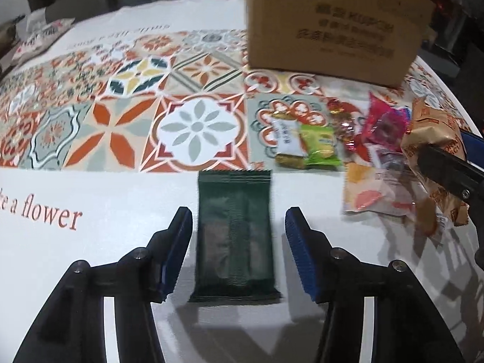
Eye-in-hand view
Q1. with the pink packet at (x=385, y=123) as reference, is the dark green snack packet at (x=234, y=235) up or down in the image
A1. down

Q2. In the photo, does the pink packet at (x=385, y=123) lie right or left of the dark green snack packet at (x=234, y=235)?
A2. right

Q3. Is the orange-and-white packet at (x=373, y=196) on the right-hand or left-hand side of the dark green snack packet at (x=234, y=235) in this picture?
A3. right

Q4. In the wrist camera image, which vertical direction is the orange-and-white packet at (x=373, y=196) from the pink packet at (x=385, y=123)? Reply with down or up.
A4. down

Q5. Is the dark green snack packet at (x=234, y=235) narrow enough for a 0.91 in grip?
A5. no

